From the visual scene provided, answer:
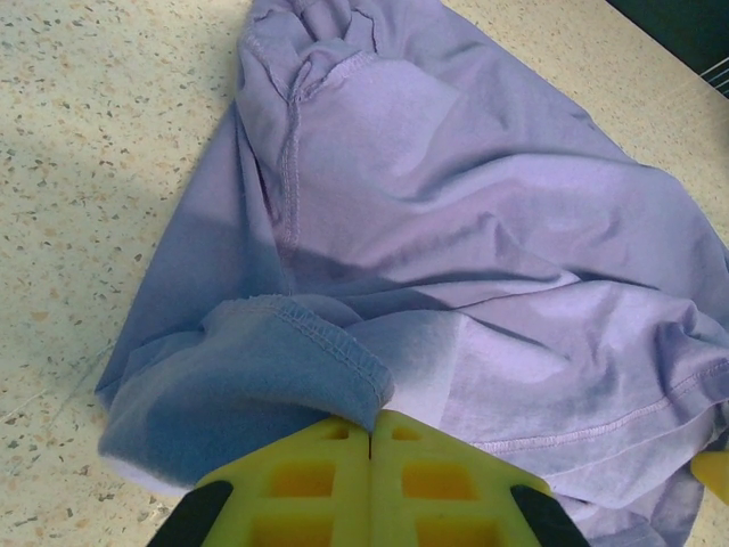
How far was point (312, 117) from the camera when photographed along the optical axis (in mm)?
215

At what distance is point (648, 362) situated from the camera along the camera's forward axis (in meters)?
0.31

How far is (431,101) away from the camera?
256 millimetres

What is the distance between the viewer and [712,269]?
1.223 ft

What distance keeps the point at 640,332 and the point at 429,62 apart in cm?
24.2

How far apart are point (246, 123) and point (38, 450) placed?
0.16m

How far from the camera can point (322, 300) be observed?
0.676 feet

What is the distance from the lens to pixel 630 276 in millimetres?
336

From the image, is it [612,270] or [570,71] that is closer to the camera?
[612,270]

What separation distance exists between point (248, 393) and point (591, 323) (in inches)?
10.43

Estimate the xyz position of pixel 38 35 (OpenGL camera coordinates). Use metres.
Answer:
(-0.150, 0.109, -0.202)

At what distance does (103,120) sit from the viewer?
0.21 m

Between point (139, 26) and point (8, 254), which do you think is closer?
point (8, 254)

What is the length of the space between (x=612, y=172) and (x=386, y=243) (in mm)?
208

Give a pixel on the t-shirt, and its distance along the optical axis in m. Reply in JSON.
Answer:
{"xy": [456, 228], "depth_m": 0.268}

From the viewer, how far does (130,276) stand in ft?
0.63

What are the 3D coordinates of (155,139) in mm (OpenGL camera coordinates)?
(-102, 65, -215)
